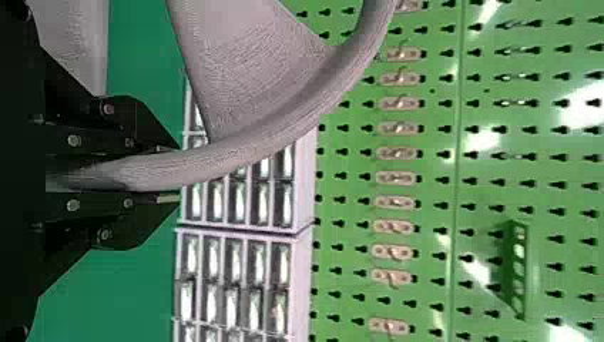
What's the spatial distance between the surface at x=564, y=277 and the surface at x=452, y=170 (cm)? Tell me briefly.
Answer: roughly 26 cm
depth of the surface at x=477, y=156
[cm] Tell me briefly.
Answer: Around 57 cm.
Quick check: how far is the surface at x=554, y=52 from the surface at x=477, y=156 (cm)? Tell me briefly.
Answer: approx 23 cm
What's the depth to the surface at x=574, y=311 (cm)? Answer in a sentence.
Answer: The camera is 53 cm from the surface at x=574, y=311.
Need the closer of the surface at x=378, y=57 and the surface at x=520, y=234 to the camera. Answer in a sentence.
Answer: The closer one is the surface at x=520, y=234.
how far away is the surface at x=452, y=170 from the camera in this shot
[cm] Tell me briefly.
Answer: Approximately 58 cm.
